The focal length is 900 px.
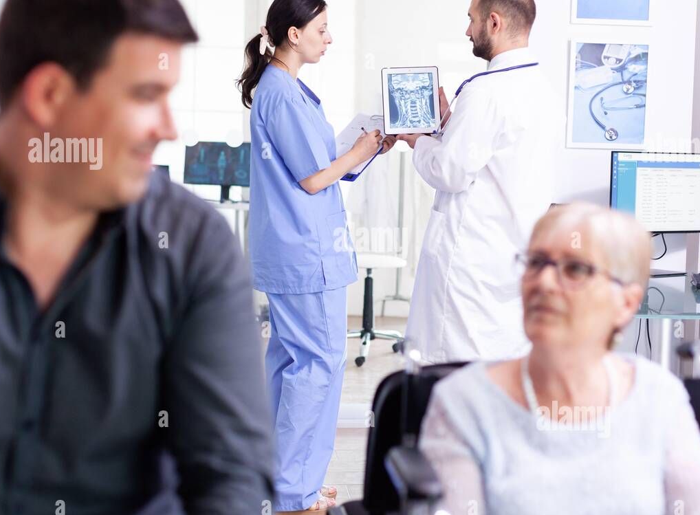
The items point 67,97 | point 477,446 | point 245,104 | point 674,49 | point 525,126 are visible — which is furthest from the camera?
point 674,49

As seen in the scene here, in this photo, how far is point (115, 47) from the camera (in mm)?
1076

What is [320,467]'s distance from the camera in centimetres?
290

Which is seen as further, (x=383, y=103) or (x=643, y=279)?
(x=383, y=103)

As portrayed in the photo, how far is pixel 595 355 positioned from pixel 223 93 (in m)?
2.69

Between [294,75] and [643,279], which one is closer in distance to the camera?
[643,279]

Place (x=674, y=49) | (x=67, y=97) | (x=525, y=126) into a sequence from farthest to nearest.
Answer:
1. (x=674, y=49)
2. (x=525, y=126)
3. (x=67, y=97)

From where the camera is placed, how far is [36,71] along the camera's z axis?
1.08 m

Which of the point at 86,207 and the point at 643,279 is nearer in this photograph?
the point at 86,207

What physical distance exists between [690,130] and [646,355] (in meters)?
0.93

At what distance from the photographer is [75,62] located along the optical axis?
3.52ft

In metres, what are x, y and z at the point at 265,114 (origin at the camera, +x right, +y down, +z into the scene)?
(-0.26, -0.43, 2.72)

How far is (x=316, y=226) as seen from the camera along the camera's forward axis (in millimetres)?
2753

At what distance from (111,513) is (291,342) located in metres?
1.63

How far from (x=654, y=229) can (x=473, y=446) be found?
250cm

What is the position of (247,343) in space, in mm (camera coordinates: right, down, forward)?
(-133, 111, 1162)

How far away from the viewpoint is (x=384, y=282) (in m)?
3.98

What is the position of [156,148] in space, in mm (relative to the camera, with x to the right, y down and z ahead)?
(-244, -138, 1143)

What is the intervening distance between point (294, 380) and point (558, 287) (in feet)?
5.30

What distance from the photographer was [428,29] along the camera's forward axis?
12.5 ft

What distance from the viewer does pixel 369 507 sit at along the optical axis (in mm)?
1532

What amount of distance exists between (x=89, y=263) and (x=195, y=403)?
218 millimetres

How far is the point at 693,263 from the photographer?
442cm
